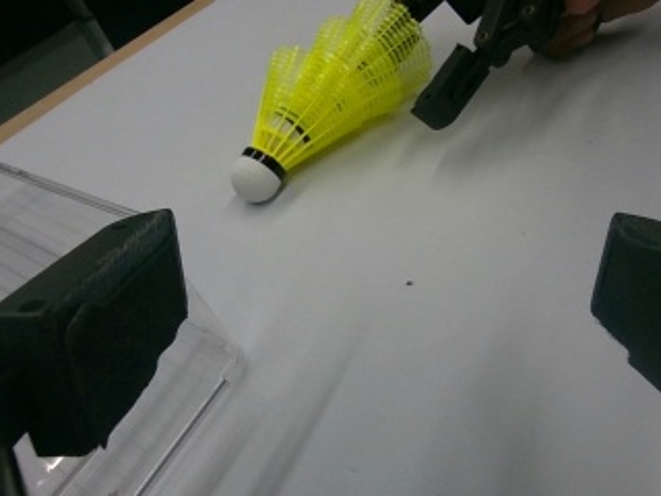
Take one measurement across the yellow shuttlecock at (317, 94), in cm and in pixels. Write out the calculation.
True span ≈ 6.1 cm
Opposite edges: (284, 48), (346, 133)
Apparent span = √((346 − 284)² + (133 − 48)²) = 105 px
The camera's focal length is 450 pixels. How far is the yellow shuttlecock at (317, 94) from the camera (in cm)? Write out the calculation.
Depth = focal length × true span / apparent span = 450 × 6.1 / 105 = 26.1 cm
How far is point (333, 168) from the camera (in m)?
0.262
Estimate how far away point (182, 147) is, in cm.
31.4
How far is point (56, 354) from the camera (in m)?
0.061
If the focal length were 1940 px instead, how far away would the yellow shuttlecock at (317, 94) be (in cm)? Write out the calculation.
Depth = focal length × true span / apparent span = 1940 × 6.1 / 105 = 112.7 cm
